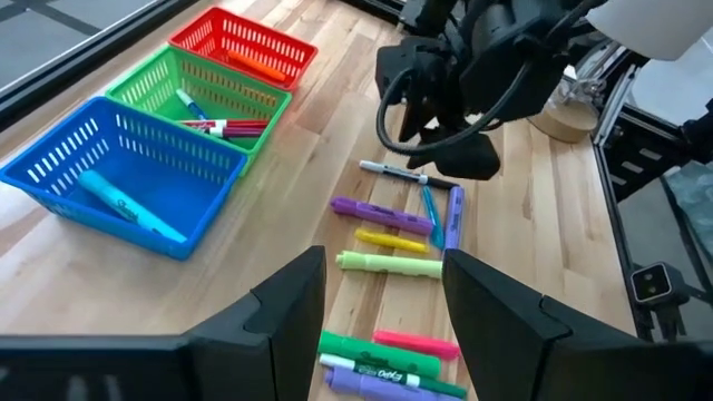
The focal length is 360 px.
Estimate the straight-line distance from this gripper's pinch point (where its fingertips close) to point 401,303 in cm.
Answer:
27.4

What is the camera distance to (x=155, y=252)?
0.324m

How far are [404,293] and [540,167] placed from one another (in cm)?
35.5

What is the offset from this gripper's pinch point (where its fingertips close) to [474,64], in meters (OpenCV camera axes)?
(0.069, -0.115, 0.138)

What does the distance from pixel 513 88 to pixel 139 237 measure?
0.311 m

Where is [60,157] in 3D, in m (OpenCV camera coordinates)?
(-0.261, -0.040, 0.312)

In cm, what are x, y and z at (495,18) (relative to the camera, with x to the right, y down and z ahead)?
(9.6, -13.1, 25.3)

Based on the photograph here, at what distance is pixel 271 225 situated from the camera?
1.237 feet

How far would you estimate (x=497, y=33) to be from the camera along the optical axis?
0.240 metres

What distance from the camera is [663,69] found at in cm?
301.5

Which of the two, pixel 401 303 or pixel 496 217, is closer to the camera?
pixel 401 303

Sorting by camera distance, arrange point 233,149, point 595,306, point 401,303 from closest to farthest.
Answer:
point 233,149 < point 401,303 < point 595,306

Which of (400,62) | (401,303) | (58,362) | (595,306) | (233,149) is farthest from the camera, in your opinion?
(595,306)

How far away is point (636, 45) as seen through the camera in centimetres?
50.5

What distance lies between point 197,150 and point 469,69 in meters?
0.261

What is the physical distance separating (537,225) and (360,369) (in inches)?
12.93

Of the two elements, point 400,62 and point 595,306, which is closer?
point 400,62

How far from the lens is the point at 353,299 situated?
356mm

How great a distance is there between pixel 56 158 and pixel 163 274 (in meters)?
0.135

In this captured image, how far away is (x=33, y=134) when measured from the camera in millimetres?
359

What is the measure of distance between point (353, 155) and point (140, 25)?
0.332m

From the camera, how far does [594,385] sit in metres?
0.051

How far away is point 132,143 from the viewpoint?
0.365m

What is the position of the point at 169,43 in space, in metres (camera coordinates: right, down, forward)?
(-0.215, -0.181, 0.406)

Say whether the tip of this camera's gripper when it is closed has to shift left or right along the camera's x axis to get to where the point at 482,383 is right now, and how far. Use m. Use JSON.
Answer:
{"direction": "right", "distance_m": 0.018}

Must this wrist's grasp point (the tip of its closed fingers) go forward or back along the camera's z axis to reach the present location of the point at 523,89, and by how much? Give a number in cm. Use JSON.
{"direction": "forward", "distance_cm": 14.0}

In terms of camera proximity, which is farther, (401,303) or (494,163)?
(401,303)
